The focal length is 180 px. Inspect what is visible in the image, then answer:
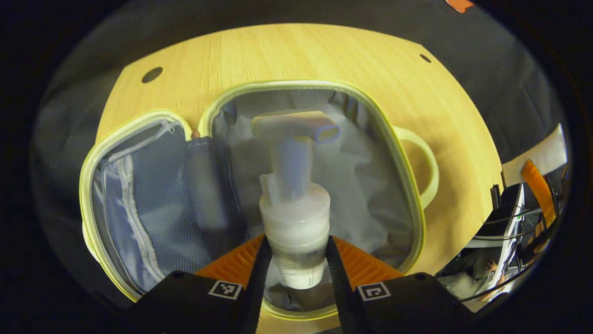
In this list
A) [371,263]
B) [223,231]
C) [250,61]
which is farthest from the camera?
[250,61]

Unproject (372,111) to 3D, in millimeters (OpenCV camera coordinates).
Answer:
(102, -84, 214)

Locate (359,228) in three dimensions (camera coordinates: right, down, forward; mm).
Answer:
(85, 94, 218)

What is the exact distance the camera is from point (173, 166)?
0.192m

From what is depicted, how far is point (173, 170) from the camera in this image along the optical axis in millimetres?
191

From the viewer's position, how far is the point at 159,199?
0.177m

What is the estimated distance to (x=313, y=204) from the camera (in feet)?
0.345

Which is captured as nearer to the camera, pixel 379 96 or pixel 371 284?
pixel 371 284

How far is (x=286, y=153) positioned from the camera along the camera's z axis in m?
0.093

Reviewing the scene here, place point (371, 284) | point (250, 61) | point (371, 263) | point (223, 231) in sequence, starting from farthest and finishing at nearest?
point (250, 61)
point (223, 231)
point (371, 263)
point (371, 284)

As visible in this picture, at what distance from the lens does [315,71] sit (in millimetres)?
328

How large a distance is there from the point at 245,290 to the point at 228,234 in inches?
3.85

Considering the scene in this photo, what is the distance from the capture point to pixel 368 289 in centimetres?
6.1

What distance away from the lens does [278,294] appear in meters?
0.181

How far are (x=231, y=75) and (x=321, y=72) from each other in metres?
0.187

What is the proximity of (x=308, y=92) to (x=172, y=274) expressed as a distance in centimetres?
26.2

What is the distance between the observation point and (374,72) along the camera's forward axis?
1.167ft

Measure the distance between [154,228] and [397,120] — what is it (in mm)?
463

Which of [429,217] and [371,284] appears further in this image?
[429,217]

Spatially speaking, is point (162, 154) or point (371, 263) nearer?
point (371, 263)

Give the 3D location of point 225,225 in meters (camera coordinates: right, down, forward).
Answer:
(-0.070, 0.066, 0.159)

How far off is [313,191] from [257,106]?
174 millimetres

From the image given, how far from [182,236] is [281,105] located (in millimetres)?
231
